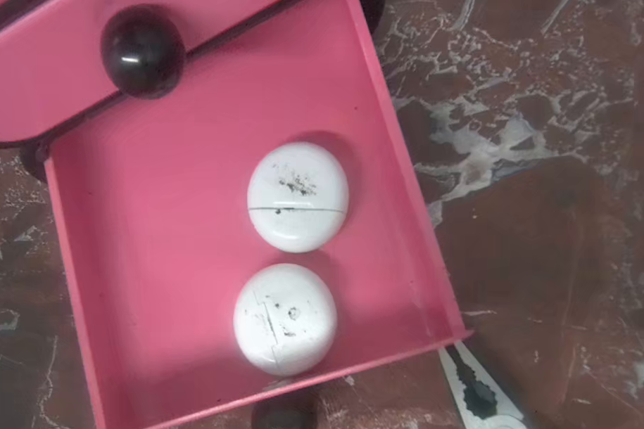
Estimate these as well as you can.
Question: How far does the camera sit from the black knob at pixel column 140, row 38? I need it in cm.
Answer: 17.0 cm.

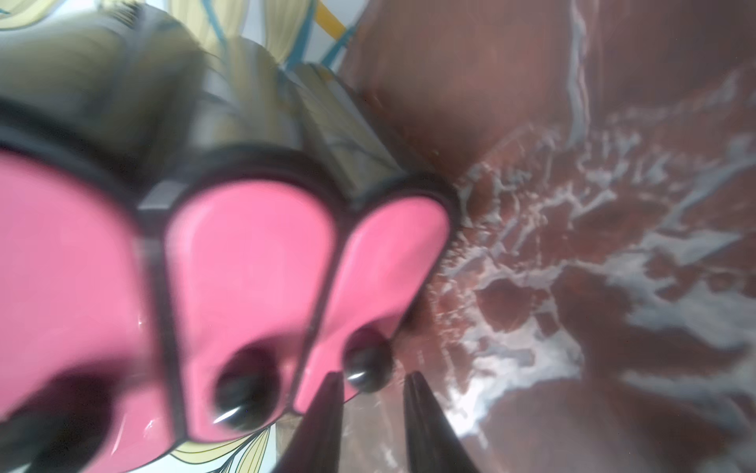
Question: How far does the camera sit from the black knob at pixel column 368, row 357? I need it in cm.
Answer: 13.9 cm.

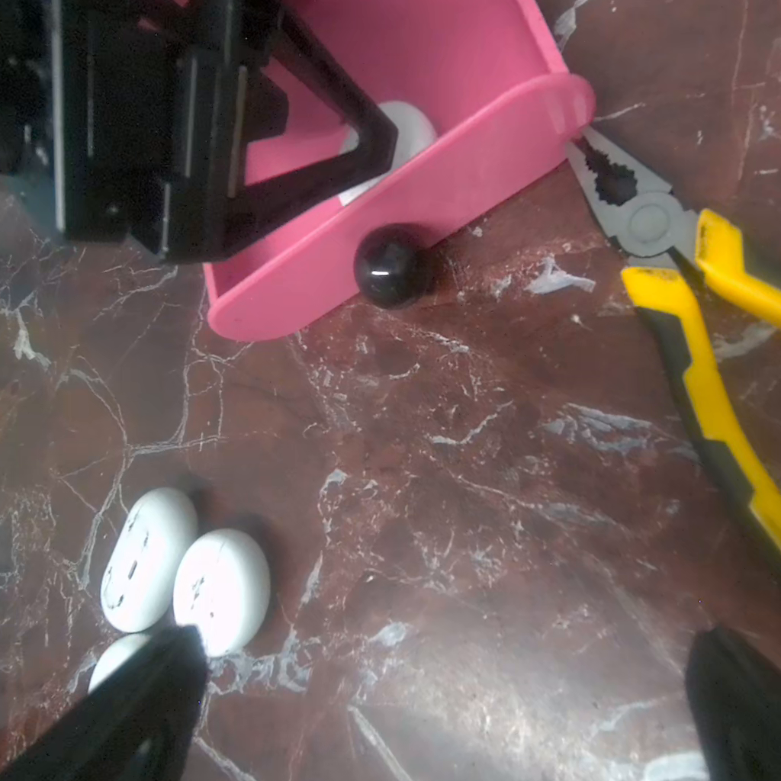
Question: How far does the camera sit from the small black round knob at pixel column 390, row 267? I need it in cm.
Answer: 19.2 cm.

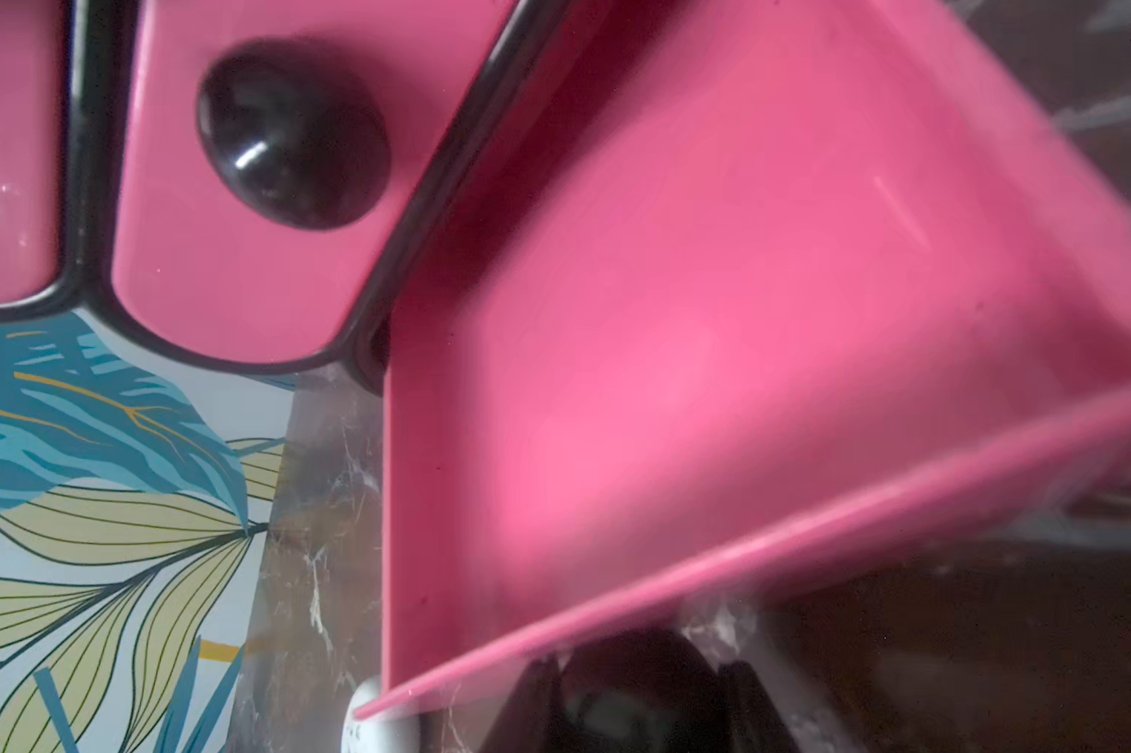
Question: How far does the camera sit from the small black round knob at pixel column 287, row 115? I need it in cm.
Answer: 8.7 cm.

